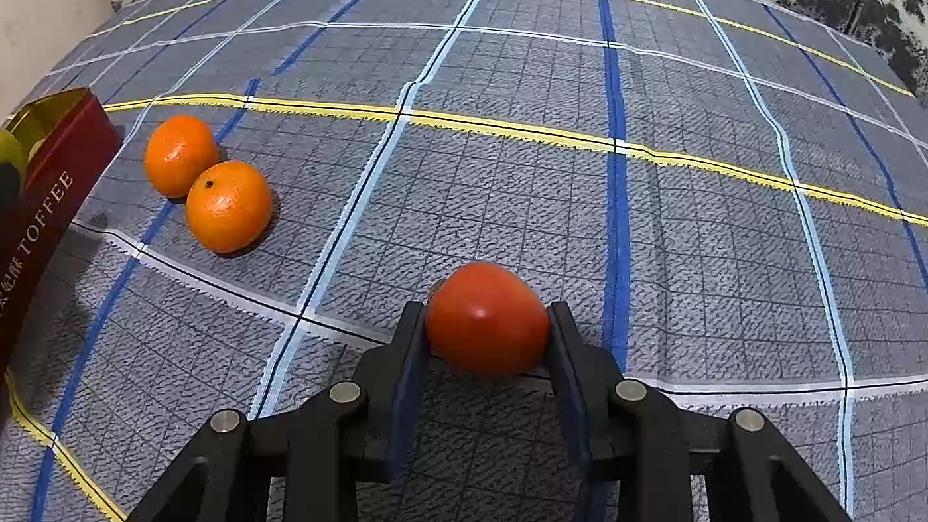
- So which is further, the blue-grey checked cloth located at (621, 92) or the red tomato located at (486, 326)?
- the blue-grey checked cloth
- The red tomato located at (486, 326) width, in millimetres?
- 34 mm
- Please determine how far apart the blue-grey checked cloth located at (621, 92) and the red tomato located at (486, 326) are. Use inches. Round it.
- 6 in
